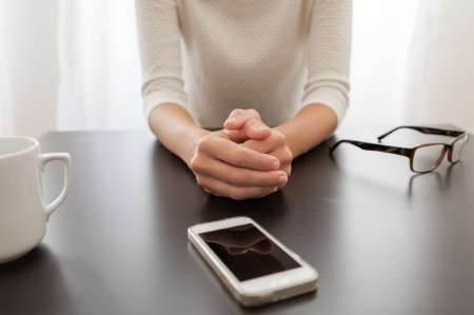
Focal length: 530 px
Does a 3 centimeters opening suffice to grasp the white smartphone at pixel (252, 261) across its width?
Answer:
No
Figure out whether the glasses lens at pixel (428, 157) or the sweater cuff at pixel (161, 100) is nearer the camera.
Answer:
The glasses lens
I'm about to grab the phone screen. How wide is it?
Answer:
4.3 centimeters
How far into the scene is the eyeglasses, counting from the camera?
Answer:
66.0 centimeters
How far away does the white smartphone at pixel (252, 261) sit from the point where this was shot?
Answer:
39.3 centimeters
how far is the phone screen at pixel (248, 252) from the eyeglasses at pixel (420, 152) in real life
Answer:
34.7 centimeters
The eyeglasses — how long is it?
Answer:
15.9 centimeters
Work out how far the phone screen is from the camera's viewpoint.
Answer:
40.6 centimeters
